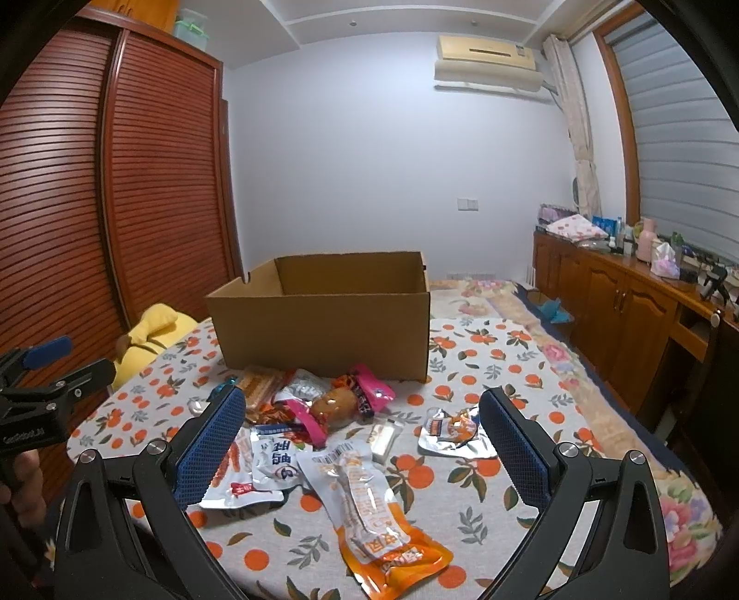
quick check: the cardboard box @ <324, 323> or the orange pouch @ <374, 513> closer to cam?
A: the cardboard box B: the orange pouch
B

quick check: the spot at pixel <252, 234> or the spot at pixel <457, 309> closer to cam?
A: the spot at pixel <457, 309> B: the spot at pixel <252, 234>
A

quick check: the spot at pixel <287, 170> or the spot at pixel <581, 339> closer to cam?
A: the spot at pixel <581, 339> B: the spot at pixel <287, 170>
A

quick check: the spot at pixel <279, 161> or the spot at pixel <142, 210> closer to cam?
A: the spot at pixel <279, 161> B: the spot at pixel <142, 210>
B

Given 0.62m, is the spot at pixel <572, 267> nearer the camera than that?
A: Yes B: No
B

